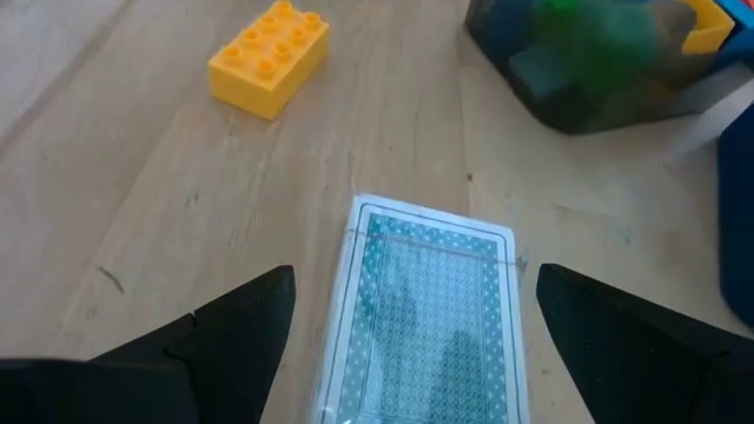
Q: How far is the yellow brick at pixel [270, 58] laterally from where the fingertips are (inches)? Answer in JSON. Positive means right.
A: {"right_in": -2.4}
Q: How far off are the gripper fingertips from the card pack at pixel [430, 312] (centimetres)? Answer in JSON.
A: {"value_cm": 3.9}
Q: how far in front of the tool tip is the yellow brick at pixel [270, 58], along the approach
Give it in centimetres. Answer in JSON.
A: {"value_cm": 9.5}
